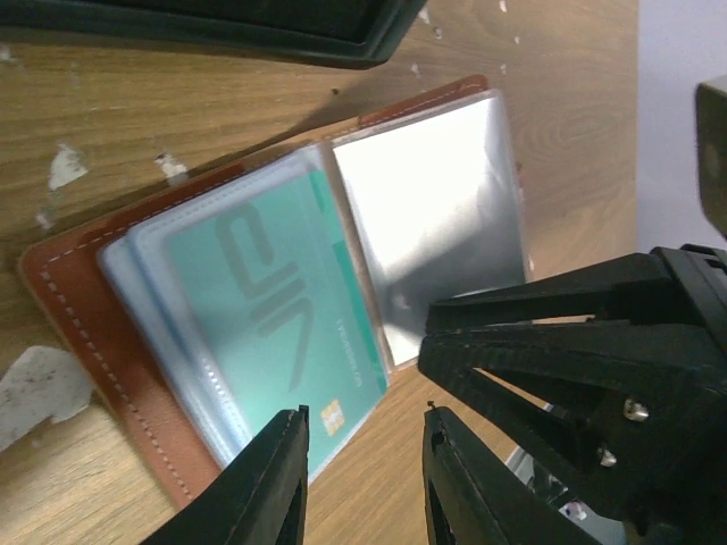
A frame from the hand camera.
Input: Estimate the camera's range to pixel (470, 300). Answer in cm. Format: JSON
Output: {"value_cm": 15.8}
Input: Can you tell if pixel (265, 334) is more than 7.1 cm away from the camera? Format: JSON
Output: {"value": true}
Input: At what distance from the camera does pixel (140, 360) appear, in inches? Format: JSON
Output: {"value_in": 4.1}
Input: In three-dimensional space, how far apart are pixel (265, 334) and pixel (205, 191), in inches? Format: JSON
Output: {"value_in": 1.6}
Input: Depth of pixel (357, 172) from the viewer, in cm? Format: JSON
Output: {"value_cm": 14.4}
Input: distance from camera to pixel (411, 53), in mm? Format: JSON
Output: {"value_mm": 181}
